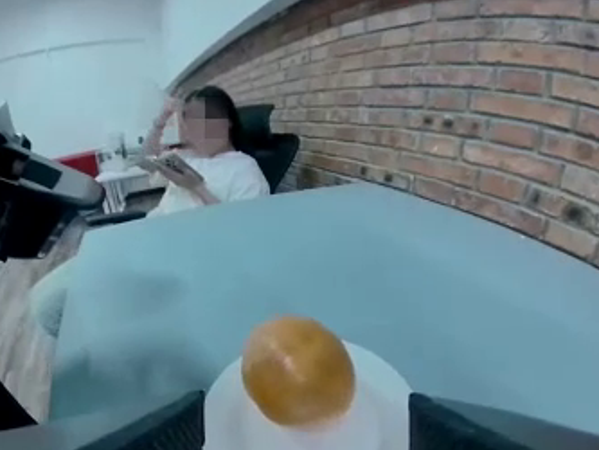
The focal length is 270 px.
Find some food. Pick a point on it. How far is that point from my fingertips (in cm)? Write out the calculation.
Where the fingertips would meet: pixel (287, 391), depth ≈ 10.7 cm
Food: pixel (297, 371), depth ≈ 14.0 cm
Ahead = object depth − fingertip depth = 14.0 − 10.7 = 3.3 cm
Right of the fingertips ≈ 0.3 cm
Down from the fingertips ≈ 0.5 cm
Total distance = √(ahead² + right² + down²) = √(3.3² + 0.3² + 0.5²) = 3.4 cm
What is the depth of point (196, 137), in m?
0.82
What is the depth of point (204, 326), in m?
0.27
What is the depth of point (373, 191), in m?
0.75
